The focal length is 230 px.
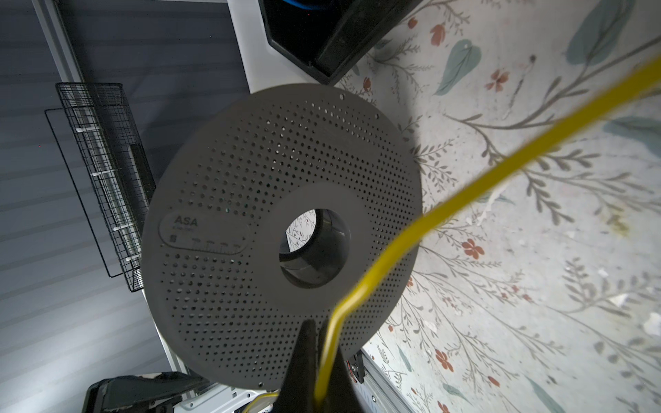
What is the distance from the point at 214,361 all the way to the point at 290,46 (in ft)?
0.757

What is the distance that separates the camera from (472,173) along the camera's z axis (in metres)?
0.152

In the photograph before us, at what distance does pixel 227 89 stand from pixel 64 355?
2.379 ft

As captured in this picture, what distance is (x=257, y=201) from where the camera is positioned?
0.135 m

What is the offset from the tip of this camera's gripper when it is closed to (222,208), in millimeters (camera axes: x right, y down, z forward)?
(-51, -47, 32)

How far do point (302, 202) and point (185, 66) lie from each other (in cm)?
63.1

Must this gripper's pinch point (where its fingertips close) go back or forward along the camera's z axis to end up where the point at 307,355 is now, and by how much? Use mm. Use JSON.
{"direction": "back", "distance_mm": 22}

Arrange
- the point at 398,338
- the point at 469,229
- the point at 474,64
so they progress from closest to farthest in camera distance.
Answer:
the point at 474,64 < the point at 469,229 < the point at 398,338

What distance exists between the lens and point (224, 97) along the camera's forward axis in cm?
62.8

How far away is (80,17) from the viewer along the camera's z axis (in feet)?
1.632

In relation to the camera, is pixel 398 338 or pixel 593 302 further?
pixel 398 338

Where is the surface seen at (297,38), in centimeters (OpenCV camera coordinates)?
(-1.8, -13.5, 20.5)

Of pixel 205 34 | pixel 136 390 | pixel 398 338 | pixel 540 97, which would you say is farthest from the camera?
pixel 205 34

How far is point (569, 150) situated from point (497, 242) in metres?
0.062

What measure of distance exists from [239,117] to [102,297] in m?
0.705

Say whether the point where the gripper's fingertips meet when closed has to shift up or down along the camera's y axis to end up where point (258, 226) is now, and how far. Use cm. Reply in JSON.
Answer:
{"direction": "up", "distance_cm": 3.7}

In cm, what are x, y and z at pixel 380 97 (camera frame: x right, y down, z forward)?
(5.6, -8.7, 20.8)

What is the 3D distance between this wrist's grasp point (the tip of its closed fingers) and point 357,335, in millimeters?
109

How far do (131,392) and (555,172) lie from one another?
33.6 cm

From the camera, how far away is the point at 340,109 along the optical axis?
0.480 feet

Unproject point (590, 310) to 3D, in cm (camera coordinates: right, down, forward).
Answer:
(13.6, 5.1, 11.6)

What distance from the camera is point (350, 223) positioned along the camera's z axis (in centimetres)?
16.8

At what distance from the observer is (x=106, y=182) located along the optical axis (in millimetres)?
531

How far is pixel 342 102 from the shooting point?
0.479 ft

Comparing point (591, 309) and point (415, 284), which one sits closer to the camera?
point (591, 309)

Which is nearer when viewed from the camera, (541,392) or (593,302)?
(593,302)

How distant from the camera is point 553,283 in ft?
0.418
